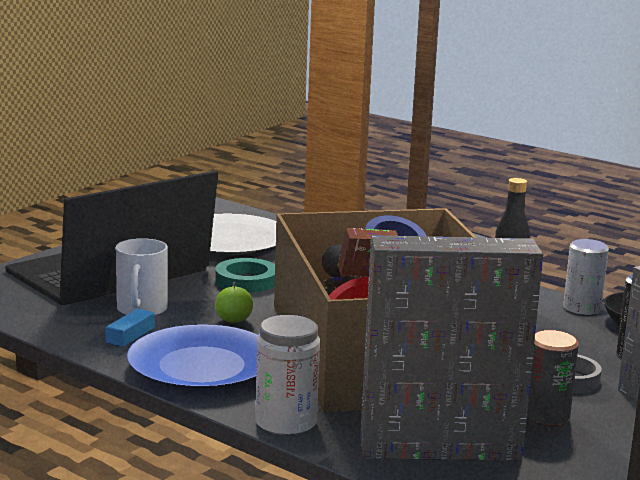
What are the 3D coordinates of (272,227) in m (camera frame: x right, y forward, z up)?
(-0.096, 2.432, 0.025)

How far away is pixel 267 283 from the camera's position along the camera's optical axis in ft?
7.032

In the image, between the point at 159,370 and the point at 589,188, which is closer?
the point at 159,370

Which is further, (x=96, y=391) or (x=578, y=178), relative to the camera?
(x=578, y=178)

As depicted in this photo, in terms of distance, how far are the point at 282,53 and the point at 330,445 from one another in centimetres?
561.2

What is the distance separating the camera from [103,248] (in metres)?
2.049

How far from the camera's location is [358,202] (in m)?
4.143

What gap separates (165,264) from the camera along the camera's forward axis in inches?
79.33

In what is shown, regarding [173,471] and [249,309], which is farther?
[173,471]

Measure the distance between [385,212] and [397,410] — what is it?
1.842 feet

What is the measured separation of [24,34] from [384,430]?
407.8 centimetres

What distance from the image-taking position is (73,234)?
78.53 inches

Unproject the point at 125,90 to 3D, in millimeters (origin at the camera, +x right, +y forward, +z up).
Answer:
(-956, 5891, 735)

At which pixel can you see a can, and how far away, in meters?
(585, 277), 2.059 meters

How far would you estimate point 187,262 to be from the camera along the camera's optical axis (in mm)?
2192

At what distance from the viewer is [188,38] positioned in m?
6.243

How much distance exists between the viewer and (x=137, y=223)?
81.73 inches

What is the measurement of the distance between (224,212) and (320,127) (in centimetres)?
163.5
